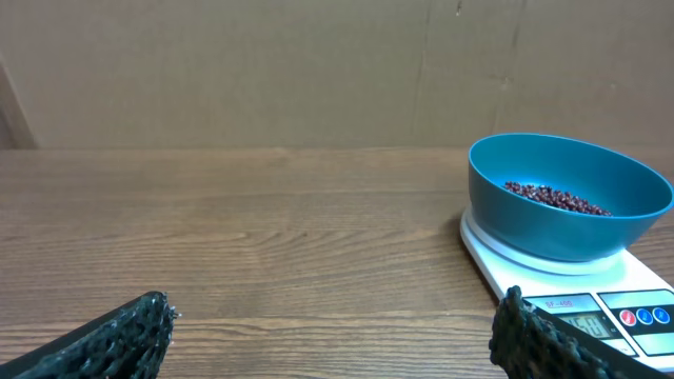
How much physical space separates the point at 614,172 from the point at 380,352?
301 mm

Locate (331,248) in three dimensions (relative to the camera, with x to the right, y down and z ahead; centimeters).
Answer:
(-0.8, 6.4, 37.6)

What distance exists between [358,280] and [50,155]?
1.941ft

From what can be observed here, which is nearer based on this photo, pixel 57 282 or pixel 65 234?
pixel 57 282

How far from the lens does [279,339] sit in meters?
0.277

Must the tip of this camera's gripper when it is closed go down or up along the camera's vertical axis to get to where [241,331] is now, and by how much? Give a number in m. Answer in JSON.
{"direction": "down", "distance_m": 0.083}

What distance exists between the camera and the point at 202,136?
60.3 centimetres

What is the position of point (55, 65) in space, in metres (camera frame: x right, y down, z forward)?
(-0.447, -0.197, 0.535)

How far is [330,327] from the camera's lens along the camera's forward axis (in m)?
0.287

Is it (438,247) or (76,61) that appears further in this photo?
(76,61)

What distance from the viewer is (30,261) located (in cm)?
35.2

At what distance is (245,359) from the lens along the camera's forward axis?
26.1 centimetres

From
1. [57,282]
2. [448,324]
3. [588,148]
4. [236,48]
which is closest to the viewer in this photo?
[448,324]

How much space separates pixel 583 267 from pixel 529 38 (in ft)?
1.327

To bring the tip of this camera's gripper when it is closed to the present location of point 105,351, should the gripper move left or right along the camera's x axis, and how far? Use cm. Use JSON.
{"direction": "left", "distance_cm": 4.7}

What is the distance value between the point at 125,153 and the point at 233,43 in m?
0.269

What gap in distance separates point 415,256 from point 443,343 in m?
0.105

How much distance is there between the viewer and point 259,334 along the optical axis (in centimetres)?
28.1

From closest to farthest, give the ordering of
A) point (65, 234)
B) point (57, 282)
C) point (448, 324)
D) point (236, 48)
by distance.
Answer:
1. point (448, 324)
2. point (57, 282)
3. point (65, 234)
4. point (236, 48)

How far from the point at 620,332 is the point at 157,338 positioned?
329 millimetres

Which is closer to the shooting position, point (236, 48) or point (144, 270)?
point (144, 270)

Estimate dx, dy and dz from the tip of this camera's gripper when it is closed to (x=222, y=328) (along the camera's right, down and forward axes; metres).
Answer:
(-0.095, 0.082, 0.189)

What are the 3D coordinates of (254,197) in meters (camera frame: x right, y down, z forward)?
(-0.114, 0.010, 0.467)

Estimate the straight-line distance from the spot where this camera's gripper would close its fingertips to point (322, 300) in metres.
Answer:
0.227

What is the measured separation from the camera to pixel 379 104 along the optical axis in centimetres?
58.6

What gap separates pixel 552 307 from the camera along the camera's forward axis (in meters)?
0.281

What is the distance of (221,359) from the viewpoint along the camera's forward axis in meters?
0.261
